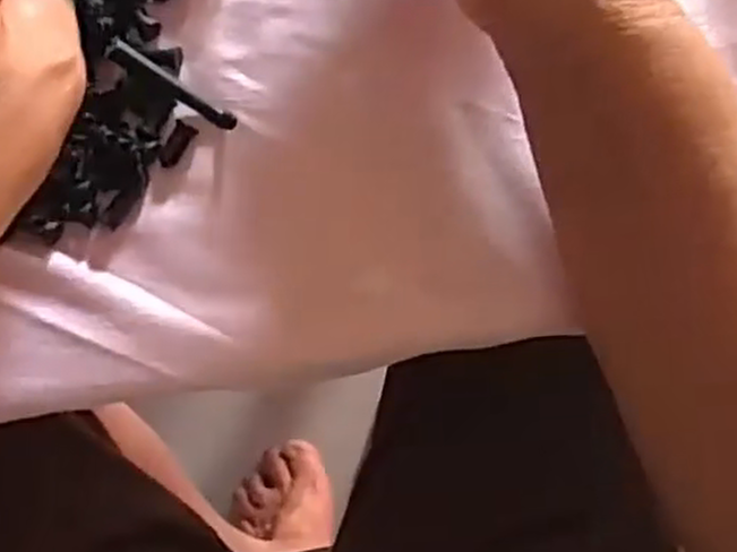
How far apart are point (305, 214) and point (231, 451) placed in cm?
56.0

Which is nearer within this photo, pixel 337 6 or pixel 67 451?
pixel 337 6

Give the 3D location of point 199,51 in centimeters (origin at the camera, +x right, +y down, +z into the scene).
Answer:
(-5.9, -7.8, 31.2)

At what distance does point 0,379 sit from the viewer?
301mm

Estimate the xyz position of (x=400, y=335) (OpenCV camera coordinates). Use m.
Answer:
(0.010, 0.020, 0.294)

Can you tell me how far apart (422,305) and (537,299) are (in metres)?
0.04

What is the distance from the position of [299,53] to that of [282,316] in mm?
91

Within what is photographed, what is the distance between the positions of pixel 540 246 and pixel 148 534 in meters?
0.28

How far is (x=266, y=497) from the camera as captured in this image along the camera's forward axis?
31.45 inches

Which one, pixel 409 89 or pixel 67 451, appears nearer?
pixel 409 89

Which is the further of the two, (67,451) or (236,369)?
(67,451)

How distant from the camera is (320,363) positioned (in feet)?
0.98

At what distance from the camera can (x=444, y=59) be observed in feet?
1.00

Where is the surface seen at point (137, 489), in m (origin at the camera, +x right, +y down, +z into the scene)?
(-0.123, 0.114, 0.468)

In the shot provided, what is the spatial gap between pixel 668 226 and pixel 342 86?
0.12 meters

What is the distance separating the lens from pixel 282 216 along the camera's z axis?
0.30 m

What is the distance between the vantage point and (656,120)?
9.56 inches

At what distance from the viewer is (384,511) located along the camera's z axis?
458 millimetres

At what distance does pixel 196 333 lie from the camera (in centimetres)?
29.9

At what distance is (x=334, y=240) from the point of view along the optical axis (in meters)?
0.30

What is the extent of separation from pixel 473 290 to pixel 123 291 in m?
0.12
